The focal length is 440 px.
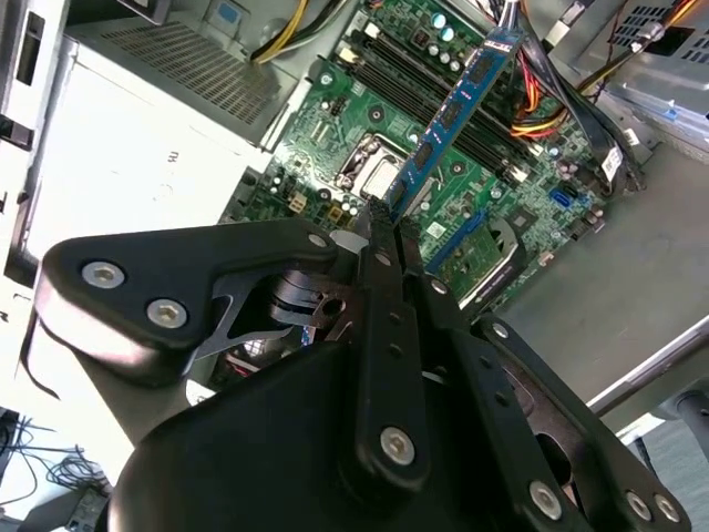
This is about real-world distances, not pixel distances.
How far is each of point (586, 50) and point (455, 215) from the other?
0.476ft

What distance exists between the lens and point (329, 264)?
114 millimetres

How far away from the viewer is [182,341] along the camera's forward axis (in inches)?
2.71

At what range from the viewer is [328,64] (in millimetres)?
301

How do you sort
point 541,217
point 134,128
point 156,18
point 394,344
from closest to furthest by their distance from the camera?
point 394,344 < point 156,18 < point 134,128 < point 541,217

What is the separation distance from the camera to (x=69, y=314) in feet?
0.22

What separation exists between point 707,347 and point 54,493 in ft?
8.16

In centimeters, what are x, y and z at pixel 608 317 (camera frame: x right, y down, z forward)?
(17.8, 3.7, 30.2)

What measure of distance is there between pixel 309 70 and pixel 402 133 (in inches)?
3.15

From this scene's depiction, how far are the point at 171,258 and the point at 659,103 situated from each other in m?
0.25

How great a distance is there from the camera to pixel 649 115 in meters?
0.26

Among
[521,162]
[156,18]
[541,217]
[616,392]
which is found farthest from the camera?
[541,217]

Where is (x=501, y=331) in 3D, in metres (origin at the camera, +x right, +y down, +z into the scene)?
(0.040, 0.018, 0.117)

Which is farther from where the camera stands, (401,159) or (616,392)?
(401,159)

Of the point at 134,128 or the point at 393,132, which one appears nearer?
the point at 134,128

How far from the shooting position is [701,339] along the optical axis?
0.738ft

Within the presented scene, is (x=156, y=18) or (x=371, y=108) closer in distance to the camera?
(x=156, y=18)

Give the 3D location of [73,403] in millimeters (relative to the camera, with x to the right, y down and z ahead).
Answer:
(-46, 23, 72)

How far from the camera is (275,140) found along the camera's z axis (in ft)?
1.09

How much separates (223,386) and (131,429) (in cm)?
20.7

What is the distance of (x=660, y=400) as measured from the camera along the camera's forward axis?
24.0 cm

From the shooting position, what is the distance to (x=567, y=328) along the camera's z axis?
33.0 cm

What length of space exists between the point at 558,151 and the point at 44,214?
329 millimetres
